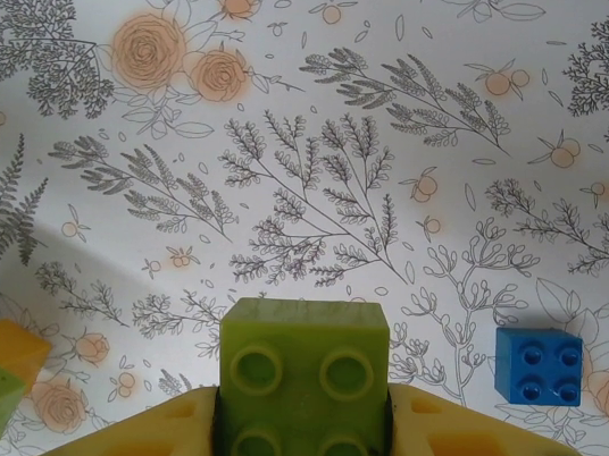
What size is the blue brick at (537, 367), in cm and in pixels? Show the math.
Physical span ≈ 3.4 cm
Opposite edges: (536, 405), (540, 329)
Span in pixels = √((540 - 536)² + (405 - 329)²) = 76 px
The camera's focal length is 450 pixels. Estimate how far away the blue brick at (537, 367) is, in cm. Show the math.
Depth = focal length × physical span / span in pixels = 450 × 3.4 / 76 = 20.1 cm
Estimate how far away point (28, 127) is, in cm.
24.1
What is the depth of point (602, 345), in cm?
21.5
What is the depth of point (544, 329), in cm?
21.3
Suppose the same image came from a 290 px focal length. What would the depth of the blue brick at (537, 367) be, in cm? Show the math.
Depth = focal length × physical span / span in pixels = 290 × 3.4 / 76 = 13.0 cm
